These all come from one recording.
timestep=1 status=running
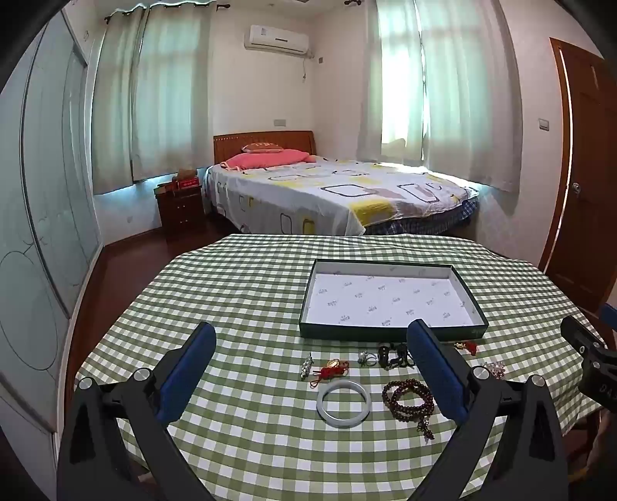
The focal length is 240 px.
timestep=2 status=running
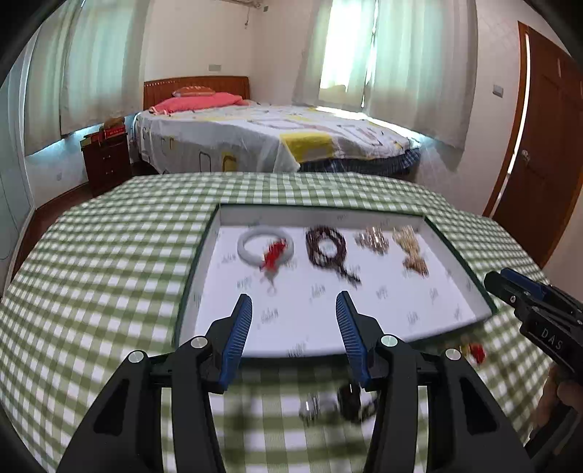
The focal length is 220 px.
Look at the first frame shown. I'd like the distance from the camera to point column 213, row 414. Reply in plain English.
About 236 mm from the camera.

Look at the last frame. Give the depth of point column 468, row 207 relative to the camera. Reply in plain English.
It's about 1380 mm away.

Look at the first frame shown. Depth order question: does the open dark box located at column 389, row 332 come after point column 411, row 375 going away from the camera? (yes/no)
Yes

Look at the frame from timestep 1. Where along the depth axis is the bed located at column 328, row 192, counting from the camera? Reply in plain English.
Somewhere near 993 mm.

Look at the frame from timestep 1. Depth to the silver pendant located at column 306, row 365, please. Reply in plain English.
311 mm from the camera.

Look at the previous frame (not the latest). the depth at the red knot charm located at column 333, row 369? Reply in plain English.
Around 301 mm.

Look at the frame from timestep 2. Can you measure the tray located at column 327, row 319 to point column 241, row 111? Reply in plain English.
About 1415 mm, straight-line.

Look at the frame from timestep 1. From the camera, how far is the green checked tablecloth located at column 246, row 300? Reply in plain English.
About 456 mm from the camera.

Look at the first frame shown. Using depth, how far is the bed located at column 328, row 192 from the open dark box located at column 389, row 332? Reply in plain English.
~767 mm

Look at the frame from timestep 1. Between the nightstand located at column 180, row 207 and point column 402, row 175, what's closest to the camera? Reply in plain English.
Point column 402, row 175 is nearer the lens.

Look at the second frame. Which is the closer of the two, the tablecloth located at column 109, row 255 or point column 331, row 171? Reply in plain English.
The tablecloth located at column 109, row 255 sits closer.

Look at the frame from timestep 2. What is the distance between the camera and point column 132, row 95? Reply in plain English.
Around 1332 mm.

